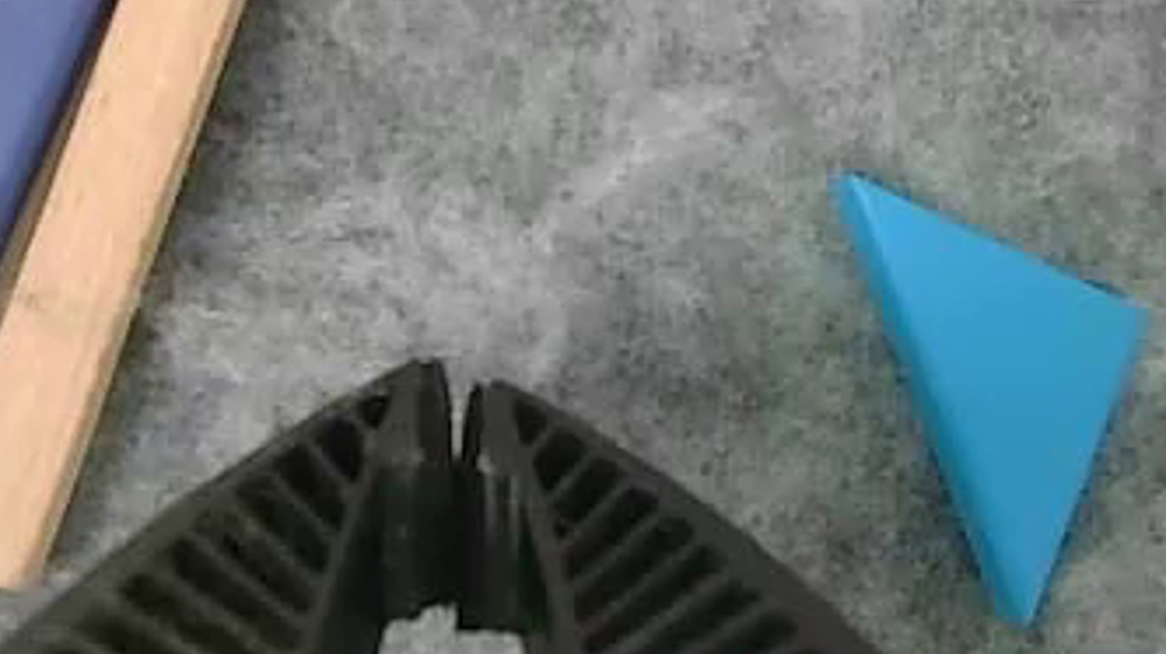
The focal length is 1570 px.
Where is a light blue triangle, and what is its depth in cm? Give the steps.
Position in the image: (1003, 365)
Endpoints: (918, 408), (1147, 320)
Span in pixels = sqrt((1147 - 918)**2 + (408 - 320)**2) = 245 px
Physical span ~ 2.5 cm
Depth = focal length * physical span / span in pixels = 1570 * 2.5 / 245 = 16.0 cm
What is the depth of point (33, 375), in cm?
14.3
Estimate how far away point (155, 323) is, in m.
0.153
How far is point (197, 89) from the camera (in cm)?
14.8
